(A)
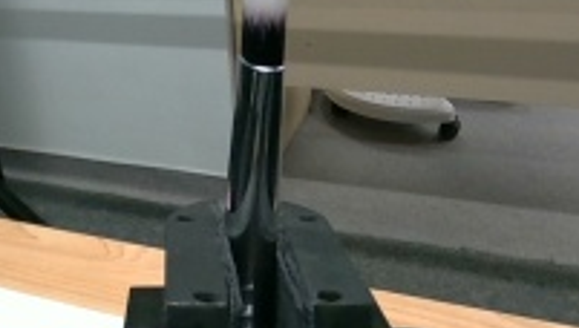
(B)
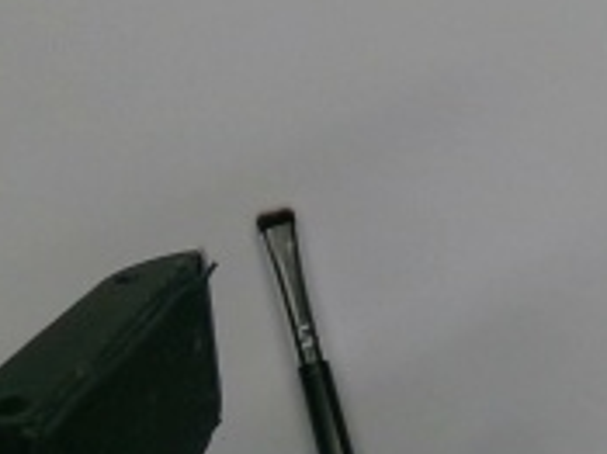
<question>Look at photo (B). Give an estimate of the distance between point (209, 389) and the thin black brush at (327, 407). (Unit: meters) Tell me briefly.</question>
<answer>Somewhere around 0.08 meters.</answer>
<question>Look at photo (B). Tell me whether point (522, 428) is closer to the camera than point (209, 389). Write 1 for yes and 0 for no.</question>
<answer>0</answer>
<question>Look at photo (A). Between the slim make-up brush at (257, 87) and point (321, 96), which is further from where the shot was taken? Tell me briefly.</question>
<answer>It would be point (321, 96).</answer>
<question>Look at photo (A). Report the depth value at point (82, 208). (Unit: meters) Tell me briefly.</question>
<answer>Maybe 1.62 meters.</answer>
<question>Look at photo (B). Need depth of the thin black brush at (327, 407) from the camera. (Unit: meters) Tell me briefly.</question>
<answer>The depth is 0.17 meters.</answer>
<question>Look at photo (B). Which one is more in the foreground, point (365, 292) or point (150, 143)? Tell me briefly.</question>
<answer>Looks like point (365, 292).</answer>
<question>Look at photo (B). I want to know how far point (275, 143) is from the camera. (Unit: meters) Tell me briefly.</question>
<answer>Point (275, 143) sits about 0.22 meters away.</answer>
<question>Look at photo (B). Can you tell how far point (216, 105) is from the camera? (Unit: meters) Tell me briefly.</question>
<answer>Estimated at 0.23 meters.</answer>
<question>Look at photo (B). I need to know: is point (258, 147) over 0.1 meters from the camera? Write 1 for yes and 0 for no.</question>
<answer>1</answer>
